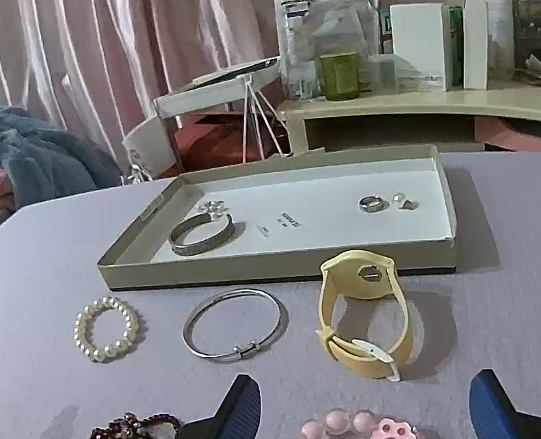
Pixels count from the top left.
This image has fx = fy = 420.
<question>Estimate depth: pixel (167, 119). In cm, please.</question>
<answer>about 85.9 centimeters</answer>
<question>Please report the distance between the lens and pixel (332, 66). In cm, please.</question>
<answer>about 79.2 centimeters</answer>
<question>Estimate how far from the lens pixel (306, 102) is. In cm, please.</question>
<answer>about 84.7 centimeters</answer>
<question>What distance is pixel (81, 370) from the camera at? In cm, please.</question>
<answer>about 27.9 centimeters</answer>
<question>Tell me the distance from the viewpoint to pixel (526, 351). In cm, please.</question>
<answer>about 19.3 centimeters</answer>
<question>At what distance from the camera does pixel (490, 236) appear? In cm, please.</question>
<answer>about 29.6 centimeters</answer>
<question>For the log: distance between pixel (490, 236) and pixel (332, 66)? In cm, please.</question>
<answer>about 59.0 centimeters</answer>
